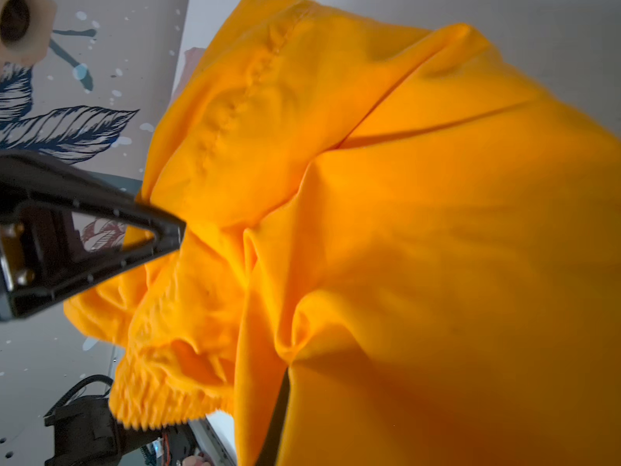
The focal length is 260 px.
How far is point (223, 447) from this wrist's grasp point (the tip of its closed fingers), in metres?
0.34

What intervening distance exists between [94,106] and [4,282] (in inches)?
22.06

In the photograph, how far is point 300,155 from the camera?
12.3 cm

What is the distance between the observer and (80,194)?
113 millimetres

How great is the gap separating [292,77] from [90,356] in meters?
0.80

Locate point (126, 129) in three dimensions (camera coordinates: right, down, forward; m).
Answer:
(-0.398, -0.210, 0.550)

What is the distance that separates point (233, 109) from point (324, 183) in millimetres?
56

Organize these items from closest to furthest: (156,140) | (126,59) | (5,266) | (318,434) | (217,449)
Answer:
(318,434) < (5,266) < (156,140) < (217,449) < (126,59)

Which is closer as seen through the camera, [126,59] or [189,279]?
[189,279]

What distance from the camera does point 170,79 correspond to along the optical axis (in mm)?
581

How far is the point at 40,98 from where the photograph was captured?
44.7cm

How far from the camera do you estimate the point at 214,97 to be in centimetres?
12.8

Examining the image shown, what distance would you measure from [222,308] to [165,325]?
1.29 inches

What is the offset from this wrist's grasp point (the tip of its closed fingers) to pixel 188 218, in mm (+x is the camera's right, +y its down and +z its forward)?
(-59, -56, 38)

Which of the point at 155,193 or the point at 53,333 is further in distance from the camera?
the point at 53,333

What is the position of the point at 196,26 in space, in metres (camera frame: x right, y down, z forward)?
(-0.211, -0.360, 0.473)

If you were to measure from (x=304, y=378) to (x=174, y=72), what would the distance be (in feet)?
2.31

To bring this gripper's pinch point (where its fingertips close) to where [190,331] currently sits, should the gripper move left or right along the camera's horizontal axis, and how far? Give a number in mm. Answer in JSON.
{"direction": "left", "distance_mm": 63}

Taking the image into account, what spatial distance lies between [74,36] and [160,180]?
0.57 metres

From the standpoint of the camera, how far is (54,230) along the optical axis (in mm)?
125

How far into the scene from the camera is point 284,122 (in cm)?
11.9

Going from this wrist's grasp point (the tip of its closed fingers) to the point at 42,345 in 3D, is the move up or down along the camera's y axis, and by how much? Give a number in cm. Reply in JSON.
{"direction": "down", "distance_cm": 17.6}

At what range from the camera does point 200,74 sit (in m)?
0.13

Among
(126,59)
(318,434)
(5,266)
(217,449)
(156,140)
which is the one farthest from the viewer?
(126,59)

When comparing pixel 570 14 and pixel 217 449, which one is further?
pixel 217 449

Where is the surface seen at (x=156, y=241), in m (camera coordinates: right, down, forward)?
(-0.079, 0.004, 0.132)

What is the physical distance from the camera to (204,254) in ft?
0.46
